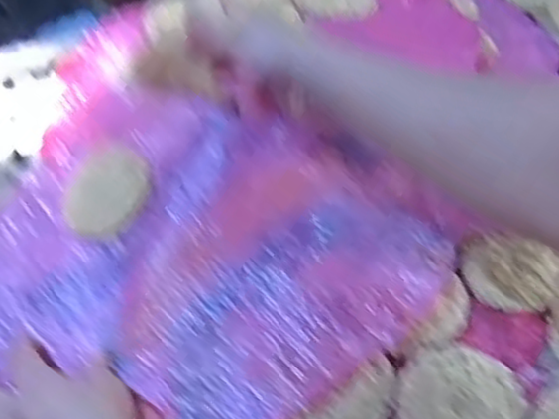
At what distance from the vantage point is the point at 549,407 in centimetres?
43.1

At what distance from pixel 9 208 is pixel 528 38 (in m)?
0.479

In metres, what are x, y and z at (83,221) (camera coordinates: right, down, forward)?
(-0.149, 0.010, 0.581)

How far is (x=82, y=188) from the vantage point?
59.4 centimetres

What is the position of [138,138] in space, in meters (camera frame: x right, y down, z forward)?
(-0.110, -0.056, 0.593)

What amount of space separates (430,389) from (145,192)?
0.883 feet

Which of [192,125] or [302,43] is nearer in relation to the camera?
[302,43]

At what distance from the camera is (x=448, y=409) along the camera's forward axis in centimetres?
43.7

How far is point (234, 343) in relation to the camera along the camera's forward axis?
486 mm

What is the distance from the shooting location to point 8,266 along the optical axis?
566 mm

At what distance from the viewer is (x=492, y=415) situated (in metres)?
0.431

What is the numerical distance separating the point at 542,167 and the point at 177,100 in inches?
12.97

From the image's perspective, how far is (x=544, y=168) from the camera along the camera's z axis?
0.345m

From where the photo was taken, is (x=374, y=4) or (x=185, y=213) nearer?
(x=185, y=213)

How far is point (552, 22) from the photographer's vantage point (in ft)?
2.218

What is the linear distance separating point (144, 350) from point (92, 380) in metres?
0.048

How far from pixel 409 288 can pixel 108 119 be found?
292 mm

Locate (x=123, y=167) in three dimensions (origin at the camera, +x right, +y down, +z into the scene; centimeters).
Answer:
(-12.1, -3.2, 58.8)

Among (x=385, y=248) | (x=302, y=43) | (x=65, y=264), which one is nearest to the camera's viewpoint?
(x=302, y=43)

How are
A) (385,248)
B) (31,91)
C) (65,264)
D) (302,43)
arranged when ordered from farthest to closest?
(31,91) > (65,264) > (385,248) > (302,43)

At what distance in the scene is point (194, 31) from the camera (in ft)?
1.658

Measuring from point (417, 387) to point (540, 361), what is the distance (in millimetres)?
88

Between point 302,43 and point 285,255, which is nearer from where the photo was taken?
point 302,43
